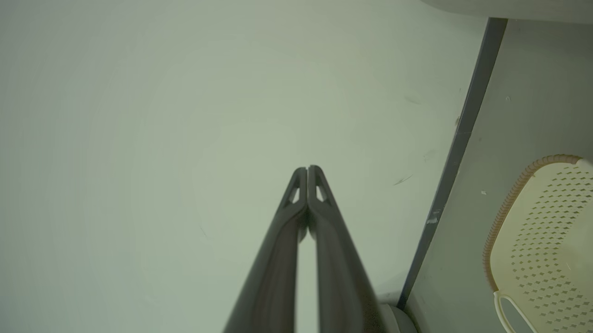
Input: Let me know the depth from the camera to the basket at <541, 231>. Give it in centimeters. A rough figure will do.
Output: About 39 cm
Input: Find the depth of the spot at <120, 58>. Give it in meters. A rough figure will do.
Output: About 0.42 m
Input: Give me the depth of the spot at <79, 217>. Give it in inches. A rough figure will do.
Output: About 23 in
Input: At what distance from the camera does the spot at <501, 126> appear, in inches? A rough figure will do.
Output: About 18 in
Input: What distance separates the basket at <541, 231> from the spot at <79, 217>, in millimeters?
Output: About 1011 mm
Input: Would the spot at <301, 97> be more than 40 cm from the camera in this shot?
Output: Yes
